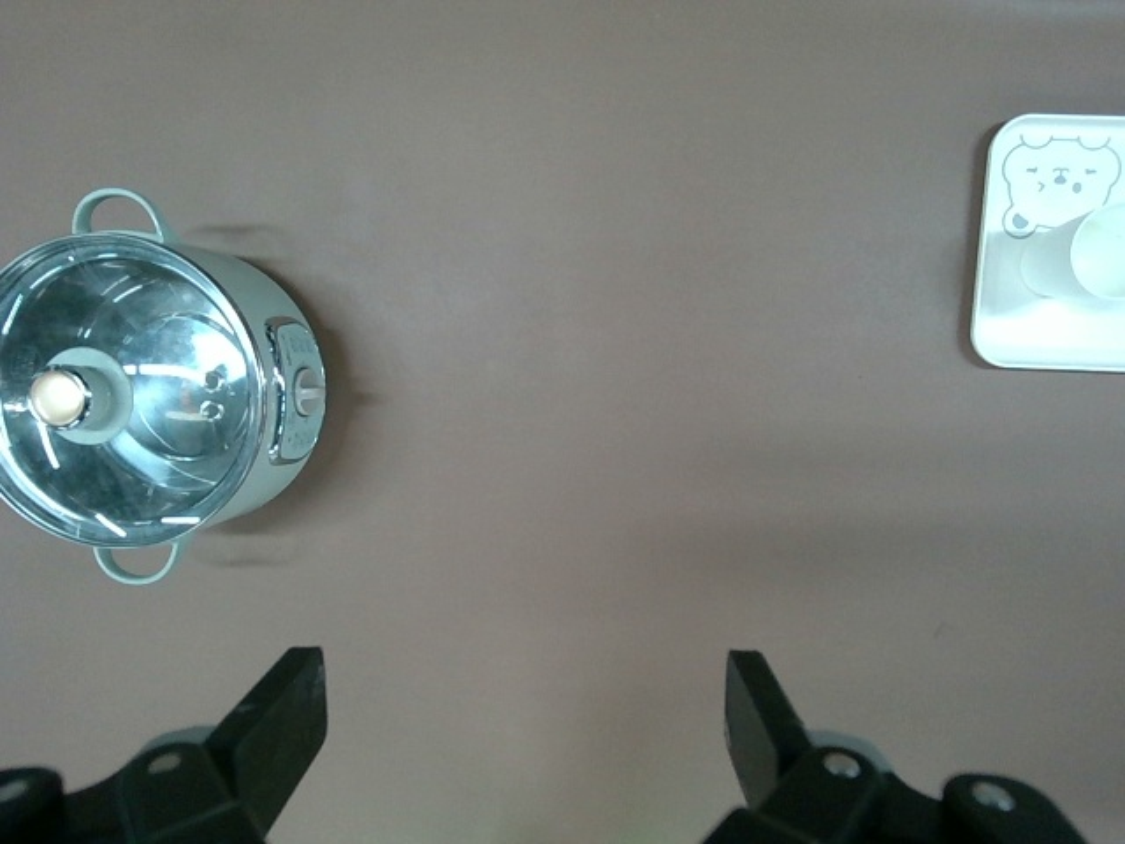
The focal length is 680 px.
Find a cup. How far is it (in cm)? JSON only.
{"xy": [1073, 262], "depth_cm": 52.9}
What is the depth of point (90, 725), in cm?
69.1
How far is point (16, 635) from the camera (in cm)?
68.3
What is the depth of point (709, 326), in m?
0.63
